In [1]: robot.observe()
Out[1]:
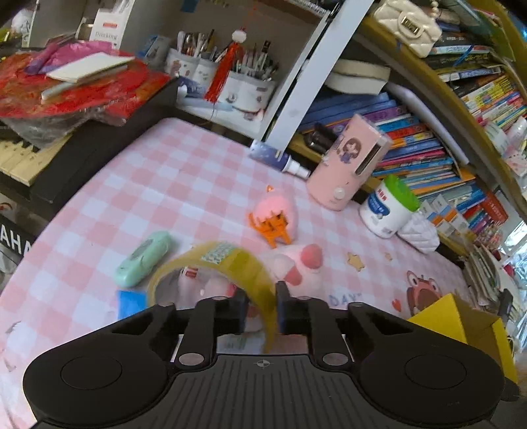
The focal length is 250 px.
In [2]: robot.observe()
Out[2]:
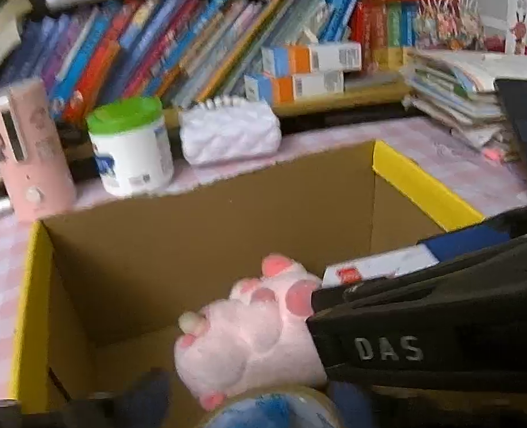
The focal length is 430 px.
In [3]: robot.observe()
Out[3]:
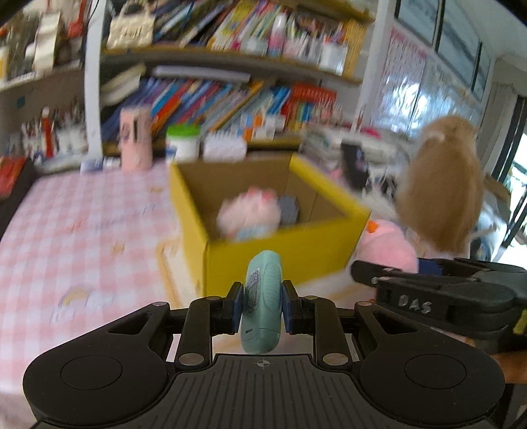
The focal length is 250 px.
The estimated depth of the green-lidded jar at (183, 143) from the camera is 57 centimeters.
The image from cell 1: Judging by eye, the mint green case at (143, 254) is 19 centimeters from the camera.
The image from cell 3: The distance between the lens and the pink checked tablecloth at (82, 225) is 38 centimeters.
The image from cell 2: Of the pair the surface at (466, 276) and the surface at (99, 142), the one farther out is the surface at (99, 142).
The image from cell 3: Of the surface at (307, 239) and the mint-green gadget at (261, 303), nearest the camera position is the mint-green gadget at (261, 303).
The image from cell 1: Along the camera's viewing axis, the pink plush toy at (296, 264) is 19 centimeters out.
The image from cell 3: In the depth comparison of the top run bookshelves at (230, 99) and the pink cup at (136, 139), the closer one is the pink cup.
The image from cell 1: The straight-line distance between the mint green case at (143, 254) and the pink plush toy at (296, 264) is 13 centimeters.
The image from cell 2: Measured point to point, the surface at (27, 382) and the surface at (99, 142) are 36 centimeters apart.
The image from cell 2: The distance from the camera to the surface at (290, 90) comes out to 63 centimeters.
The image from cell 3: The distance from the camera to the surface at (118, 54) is 44 centimeters.
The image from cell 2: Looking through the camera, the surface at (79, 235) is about 25 centimeters away.
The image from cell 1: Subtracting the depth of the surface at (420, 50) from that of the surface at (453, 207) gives 25 centimeters.
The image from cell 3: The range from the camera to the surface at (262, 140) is 80 centimeters.
